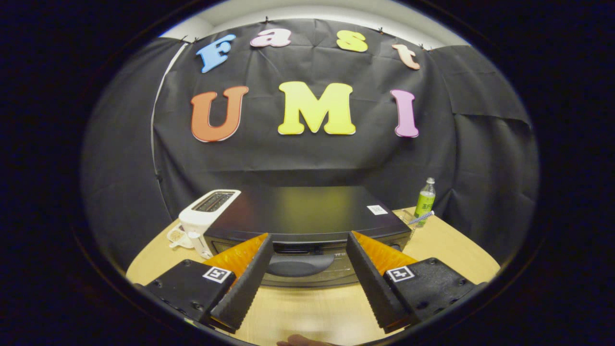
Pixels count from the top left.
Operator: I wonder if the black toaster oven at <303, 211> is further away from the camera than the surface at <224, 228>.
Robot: yes
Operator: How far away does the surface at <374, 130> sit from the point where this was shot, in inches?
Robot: Estimated at 25.6 inches.
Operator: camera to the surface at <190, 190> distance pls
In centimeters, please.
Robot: 59.3 centimeters.
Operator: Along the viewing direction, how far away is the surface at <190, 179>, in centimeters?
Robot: Approximately 58.1 centimeters.
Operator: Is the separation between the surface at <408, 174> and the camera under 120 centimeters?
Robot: yes
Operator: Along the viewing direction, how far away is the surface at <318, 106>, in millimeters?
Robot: Looks like 628 millimeters.
